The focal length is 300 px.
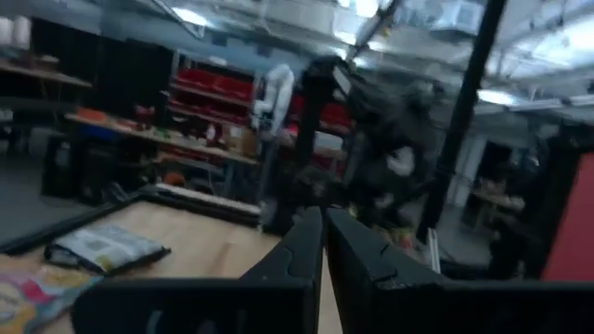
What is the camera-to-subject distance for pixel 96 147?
2642mm

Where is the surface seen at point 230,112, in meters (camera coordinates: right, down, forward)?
(-0.865, -0.718, 3.781)

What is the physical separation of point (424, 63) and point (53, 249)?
14.157ft

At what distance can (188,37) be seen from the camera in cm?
407.0

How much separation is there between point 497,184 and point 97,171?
4.805 meters

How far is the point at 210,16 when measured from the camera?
4.073 meters

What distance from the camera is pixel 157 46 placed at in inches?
148.92

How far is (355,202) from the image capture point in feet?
1.607

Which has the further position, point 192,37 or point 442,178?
point 192,37

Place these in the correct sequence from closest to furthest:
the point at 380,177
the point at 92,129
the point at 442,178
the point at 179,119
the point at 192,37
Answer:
the point at 380,177
the point at 442,178
the point at 92,129
the point at 179,119
the point at 192,37

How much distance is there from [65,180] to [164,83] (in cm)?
168.5

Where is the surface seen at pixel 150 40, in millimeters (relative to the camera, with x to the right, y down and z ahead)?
(-1992, -1736, 3996)

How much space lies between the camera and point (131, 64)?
3.749 metres

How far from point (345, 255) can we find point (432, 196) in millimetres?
756

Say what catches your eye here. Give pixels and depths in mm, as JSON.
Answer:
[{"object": "blue-silver packet", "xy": [106, 243], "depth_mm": 450}]

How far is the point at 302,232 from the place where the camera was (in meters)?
0.080

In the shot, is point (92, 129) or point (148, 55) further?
point (148, 55)

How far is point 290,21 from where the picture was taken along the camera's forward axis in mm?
4085
